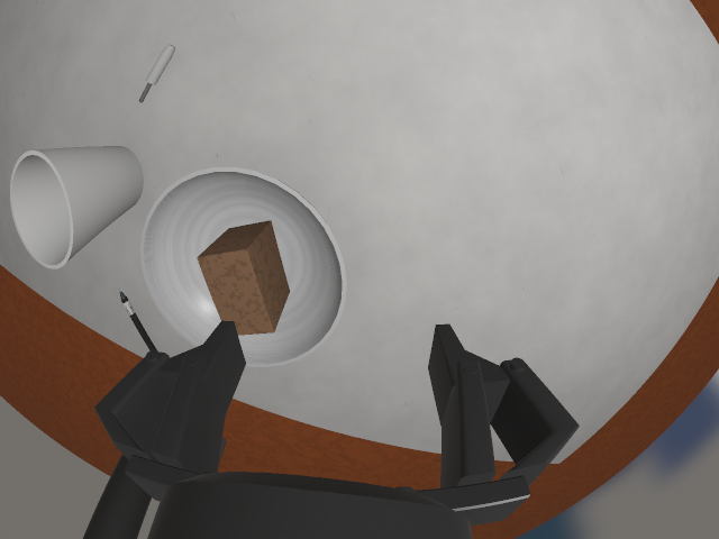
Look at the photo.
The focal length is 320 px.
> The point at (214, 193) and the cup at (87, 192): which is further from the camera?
The point at (214, 193).
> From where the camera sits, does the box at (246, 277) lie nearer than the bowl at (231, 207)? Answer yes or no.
Yes.
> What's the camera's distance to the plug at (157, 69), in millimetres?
Around 170 millimeters.
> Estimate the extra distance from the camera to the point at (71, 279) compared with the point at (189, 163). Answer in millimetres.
Around 48 millimeters.
